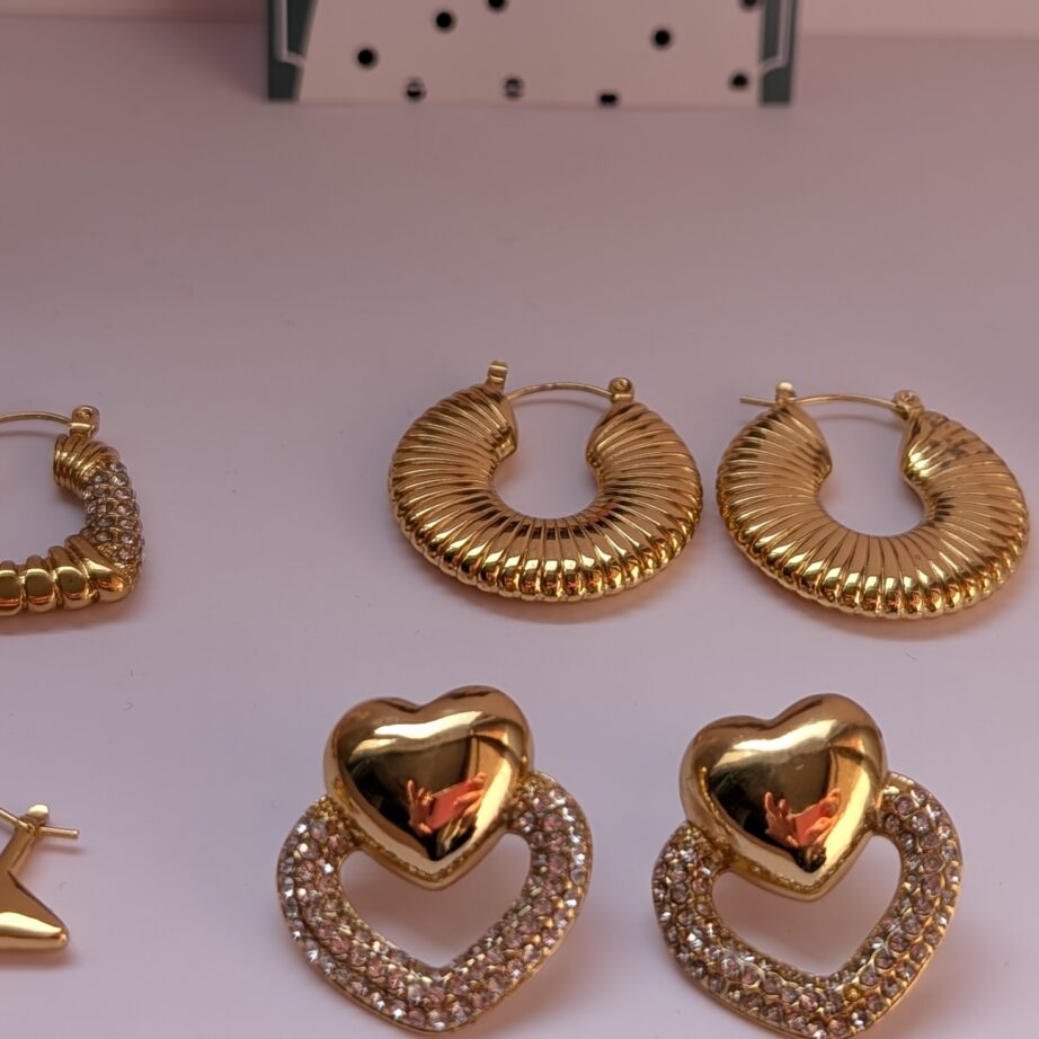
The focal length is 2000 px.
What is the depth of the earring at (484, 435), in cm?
19.4
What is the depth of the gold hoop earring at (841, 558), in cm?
22.3
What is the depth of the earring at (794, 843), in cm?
17.6
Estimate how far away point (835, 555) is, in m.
0.219
